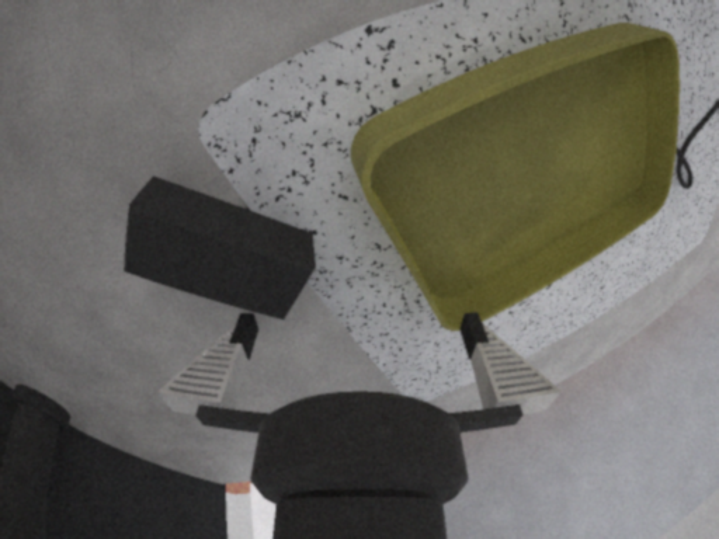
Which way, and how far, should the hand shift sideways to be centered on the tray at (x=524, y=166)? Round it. Right: 8 cm.
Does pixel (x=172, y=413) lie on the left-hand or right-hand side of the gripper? Left.
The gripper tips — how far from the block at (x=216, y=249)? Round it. 8 cm.
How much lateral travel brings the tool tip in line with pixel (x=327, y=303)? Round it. Left: 2 cm.
